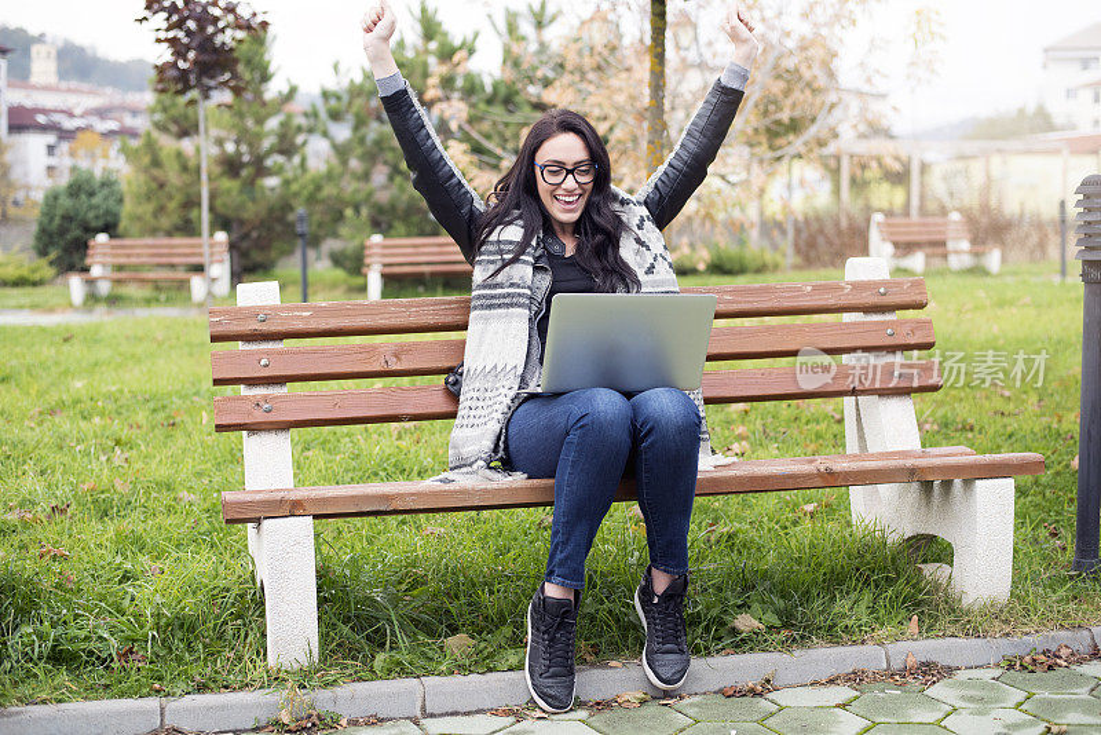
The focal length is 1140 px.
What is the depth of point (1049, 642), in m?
3.143
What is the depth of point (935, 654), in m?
3.098
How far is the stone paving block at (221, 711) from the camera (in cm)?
273.2
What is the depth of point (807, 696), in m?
2.906
